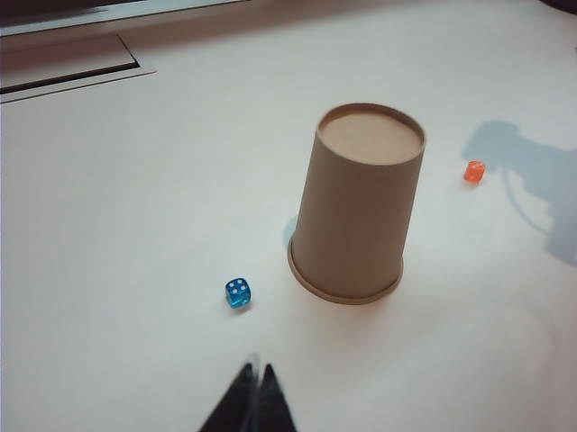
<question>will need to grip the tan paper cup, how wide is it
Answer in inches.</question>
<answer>2.3 inches wide.</answer>
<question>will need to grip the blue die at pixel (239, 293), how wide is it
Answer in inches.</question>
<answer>0.5 inches wide.</answer>
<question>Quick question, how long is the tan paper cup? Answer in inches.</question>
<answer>Roughly 4.4 inches at its longest.</answer>
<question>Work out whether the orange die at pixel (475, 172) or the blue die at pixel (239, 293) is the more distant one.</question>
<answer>The orange die, I'd say.</answer>
